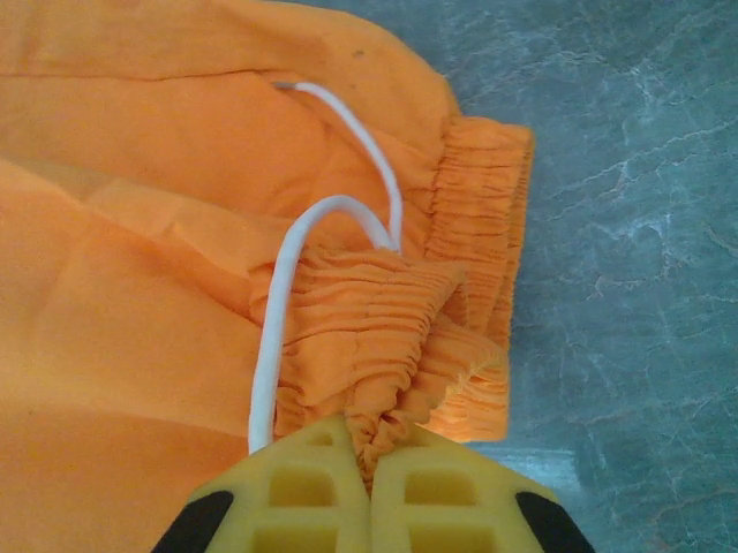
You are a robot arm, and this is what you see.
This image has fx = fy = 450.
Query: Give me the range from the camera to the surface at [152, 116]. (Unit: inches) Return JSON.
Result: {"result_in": 8.5}
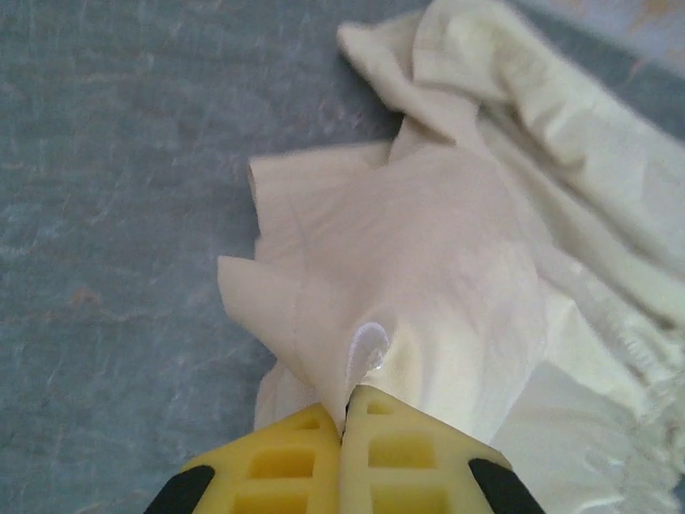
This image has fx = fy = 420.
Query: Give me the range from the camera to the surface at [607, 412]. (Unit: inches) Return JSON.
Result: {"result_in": 11.7}
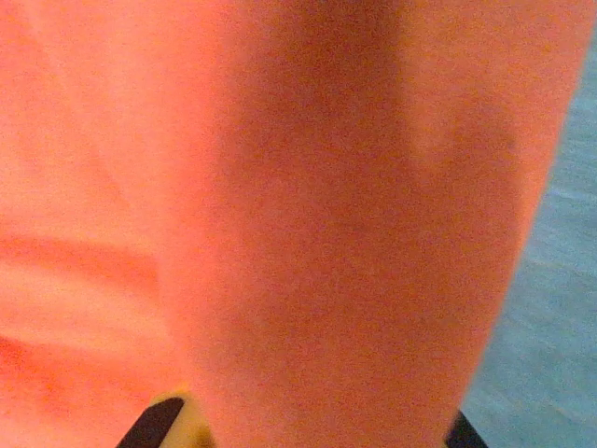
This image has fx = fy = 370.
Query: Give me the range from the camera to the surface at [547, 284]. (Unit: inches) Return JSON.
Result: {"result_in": 4.6}
